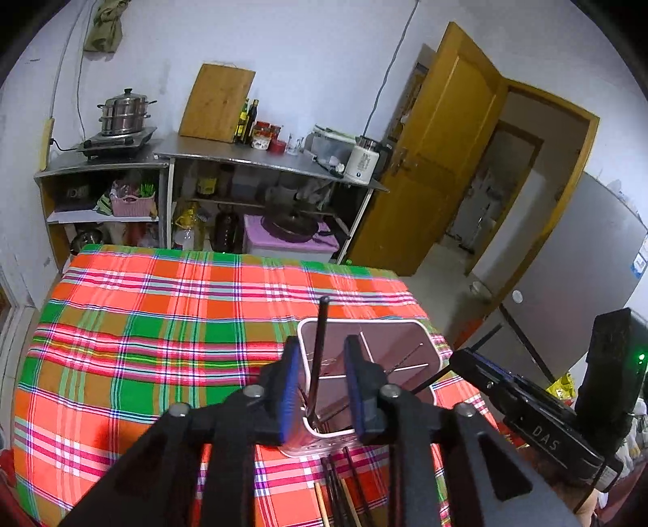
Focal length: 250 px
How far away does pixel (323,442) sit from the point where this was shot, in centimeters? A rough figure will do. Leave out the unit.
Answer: 20
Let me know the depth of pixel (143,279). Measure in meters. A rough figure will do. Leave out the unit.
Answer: 0.34
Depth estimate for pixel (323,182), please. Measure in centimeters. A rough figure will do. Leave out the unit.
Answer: 144
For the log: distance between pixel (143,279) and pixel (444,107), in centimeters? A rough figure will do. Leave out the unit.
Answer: 166
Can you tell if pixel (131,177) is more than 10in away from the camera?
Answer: yep
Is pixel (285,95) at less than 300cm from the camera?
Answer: yep
